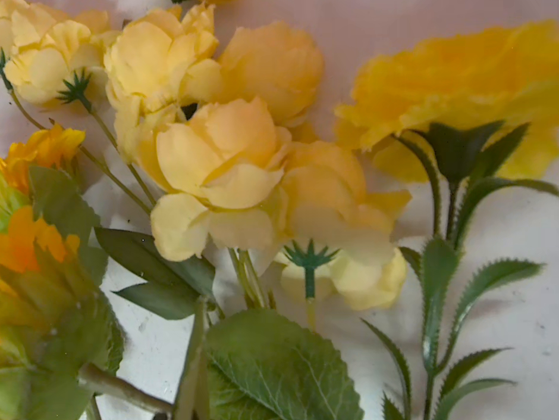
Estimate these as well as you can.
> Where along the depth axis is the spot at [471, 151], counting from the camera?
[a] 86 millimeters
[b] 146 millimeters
b
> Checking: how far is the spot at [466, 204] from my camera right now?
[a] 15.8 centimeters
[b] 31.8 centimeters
a
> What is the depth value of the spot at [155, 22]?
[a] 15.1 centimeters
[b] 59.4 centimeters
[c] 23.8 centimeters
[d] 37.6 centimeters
a
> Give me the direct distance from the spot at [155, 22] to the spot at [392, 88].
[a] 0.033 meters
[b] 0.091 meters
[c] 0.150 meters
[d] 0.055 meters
b
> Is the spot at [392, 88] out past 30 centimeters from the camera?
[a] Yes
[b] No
b
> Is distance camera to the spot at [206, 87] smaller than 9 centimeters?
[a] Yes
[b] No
b
